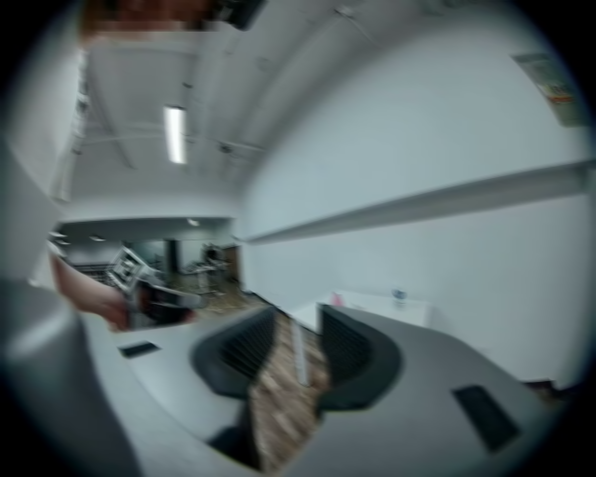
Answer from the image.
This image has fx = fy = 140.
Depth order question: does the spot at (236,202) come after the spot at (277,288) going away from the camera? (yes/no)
Yes.
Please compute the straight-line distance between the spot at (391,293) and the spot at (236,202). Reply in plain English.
The Euclidean distance from the spot at (391,293) to the spot at (236,202) measures 3.94 meters.
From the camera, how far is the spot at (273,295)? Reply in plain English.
Relative to the camera, the spot at (273,295) sits at a depth of 2.66 meters.
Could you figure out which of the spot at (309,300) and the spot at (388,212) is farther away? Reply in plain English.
Between the spot at (309,300) and the spot at (388,212), the greater distance from the camera belongs to the spot at (309,300).
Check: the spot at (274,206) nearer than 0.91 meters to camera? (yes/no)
No.
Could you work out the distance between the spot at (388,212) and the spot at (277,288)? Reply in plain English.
Measured in 3D, the distance from the spot at (388,212) to the spot at (277,288) is 2.16 meters.
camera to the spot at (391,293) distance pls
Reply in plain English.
Along the camera's viewing axis, the spot at (391,293) is 0.96 meters out.
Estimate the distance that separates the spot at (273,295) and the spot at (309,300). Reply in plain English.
The vector from the spot at (273,295) to the spot at (309,300) has a length of 1.12 meters.
